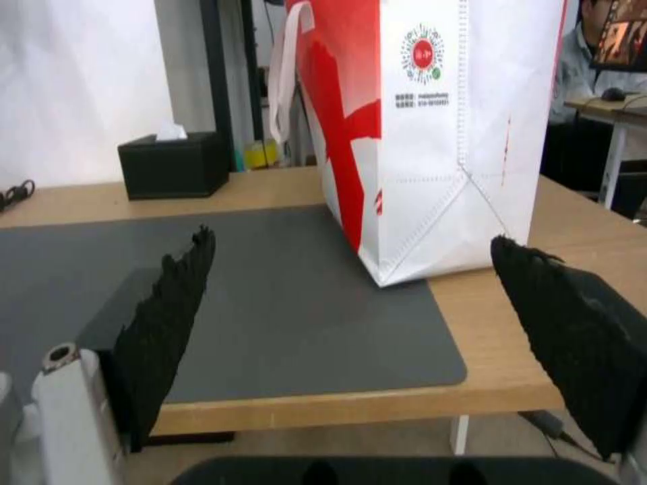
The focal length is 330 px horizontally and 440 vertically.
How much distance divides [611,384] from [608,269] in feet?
1.432

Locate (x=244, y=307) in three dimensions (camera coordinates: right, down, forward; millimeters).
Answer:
(-94, 63, 398)

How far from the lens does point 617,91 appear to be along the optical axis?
4.680 feet

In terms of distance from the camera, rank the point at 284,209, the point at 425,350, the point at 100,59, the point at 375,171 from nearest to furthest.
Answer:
the point at 425,350 < the point at 375,171 < the point at 284,209 < the point at 100,59

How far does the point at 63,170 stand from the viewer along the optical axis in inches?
35.95

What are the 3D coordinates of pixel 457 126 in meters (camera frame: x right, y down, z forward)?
(0.148, -0.092, 0.357)

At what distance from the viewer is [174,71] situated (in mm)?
875

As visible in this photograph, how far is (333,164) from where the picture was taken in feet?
1.341

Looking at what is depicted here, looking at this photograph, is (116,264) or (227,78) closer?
(116,264)

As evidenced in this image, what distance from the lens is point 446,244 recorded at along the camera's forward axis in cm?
38.5

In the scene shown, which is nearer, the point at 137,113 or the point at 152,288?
the point at 152,288

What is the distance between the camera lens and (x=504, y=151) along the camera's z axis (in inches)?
14.56

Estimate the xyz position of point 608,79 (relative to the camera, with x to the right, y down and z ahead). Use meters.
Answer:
(1.447, -0.598, 1.648)

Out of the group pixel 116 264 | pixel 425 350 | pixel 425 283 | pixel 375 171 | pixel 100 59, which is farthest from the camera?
pixel 100 59

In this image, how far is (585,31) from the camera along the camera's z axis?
1.881 meters

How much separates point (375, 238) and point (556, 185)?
0.469 m

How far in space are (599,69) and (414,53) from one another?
1.529m

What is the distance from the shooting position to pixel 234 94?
1.122 meters

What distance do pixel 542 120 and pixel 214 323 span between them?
41.4 centimetres

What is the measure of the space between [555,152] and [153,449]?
2354mm

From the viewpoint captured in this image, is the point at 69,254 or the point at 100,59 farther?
the point at 100,59

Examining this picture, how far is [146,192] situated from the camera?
2.434 ft

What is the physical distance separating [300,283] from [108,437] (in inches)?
14.45
